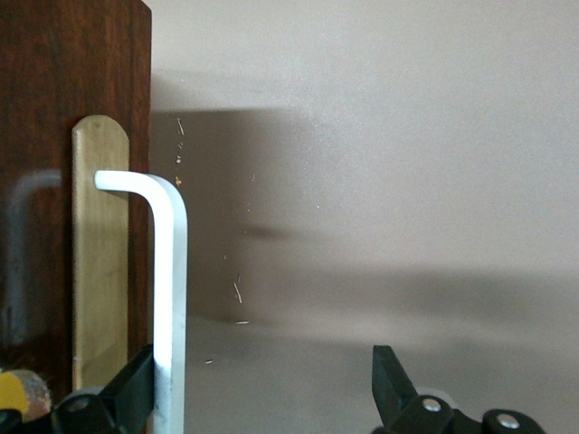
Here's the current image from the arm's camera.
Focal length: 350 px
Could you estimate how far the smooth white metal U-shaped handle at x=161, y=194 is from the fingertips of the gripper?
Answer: My estimate: 0.088 m.
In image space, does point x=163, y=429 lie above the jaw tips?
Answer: No.
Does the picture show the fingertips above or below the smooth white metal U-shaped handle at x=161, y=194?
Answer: The fingertips appear below the smooth white metal U-shaped handle at x=161, y=194 in the picture.
